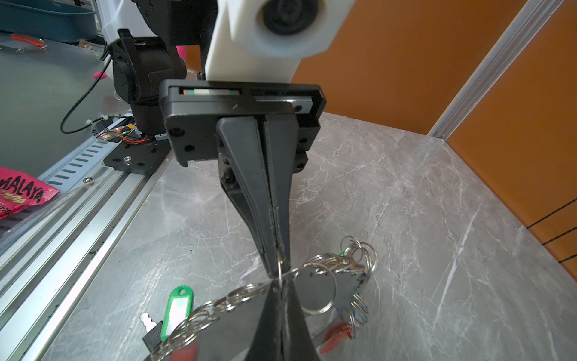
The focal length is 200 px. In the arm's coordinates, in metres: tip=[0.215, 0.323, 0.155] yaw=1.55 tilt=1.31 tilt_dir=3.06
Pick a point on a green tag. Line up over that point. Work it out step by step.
Green tag: pixel (176, 307)
Where the gripper would land: (244, 352)
Offset right in the image ≈ -0.071 m
Offset up in the image ≈ 0.030 m
Image right, in the arm's axes = (cos(yaw), sin(yaw)) = (cos(1.55), sin(1.55)) = (0.021, 1.000)
Image up, in the arm's axes = (-sin(yaw), cos(yaw)) = (-1.000, 0.021)
Move = offset right × image right + offset up × image up = -0.071 × (0.021, 1.000) + 0.030 × (-1.000, 0.021) = (-0.031, -0.070) m
Goal = tip + move = (0.215, 0.323) + (-0.031, -0.070) = (0.184, 0.253) m
Distance to move = √((-0.031)² + (-0.070)²) = 0.077 m
Lined up to begin with (within 0.02 m)? 0.077 ≥ 0.02, so no
